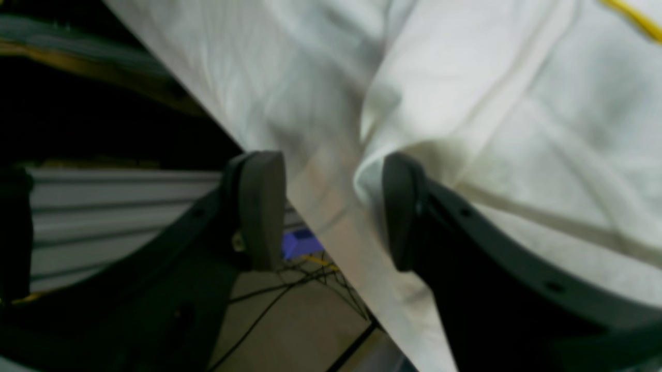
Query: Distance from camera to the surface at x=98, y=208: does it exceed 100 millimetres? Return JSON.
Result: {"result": true}
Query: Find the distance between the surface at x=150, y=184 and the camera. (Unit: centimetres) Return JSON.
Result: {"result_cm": 22.3}
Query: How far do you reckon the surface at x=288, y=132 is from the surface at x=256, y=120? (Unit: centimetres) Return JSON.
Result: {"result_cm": 3.4}
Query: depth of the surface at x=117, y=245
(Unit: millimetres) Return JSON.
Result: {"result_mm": 203}
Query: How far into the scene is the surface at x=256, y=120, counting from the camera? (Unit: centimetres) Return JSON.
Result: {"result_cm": 23.1}
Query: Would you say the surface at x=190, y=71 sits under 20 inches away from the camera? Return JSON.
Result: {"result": true}
